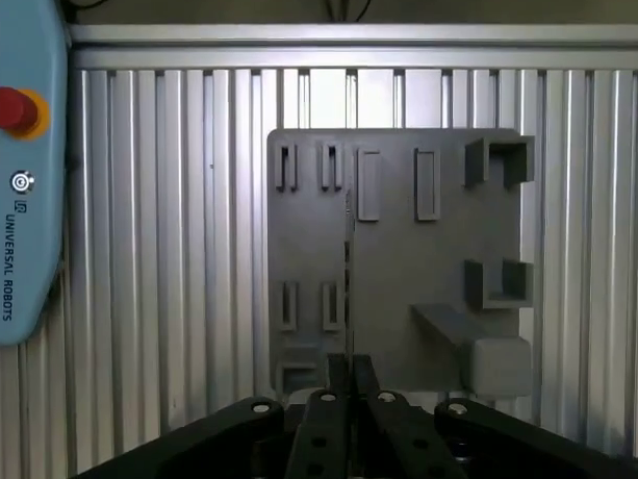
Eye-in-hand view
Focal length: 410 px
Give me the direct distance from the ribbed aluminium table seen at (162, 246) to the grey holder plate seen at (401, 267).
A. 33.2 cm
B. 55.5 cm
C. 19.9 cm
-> C
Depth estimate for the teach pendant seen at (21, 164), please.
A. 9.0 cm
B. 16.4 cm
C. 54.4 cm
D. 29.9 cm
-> D
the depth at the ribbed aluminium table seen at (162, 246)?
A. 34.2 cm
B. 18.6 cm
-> A
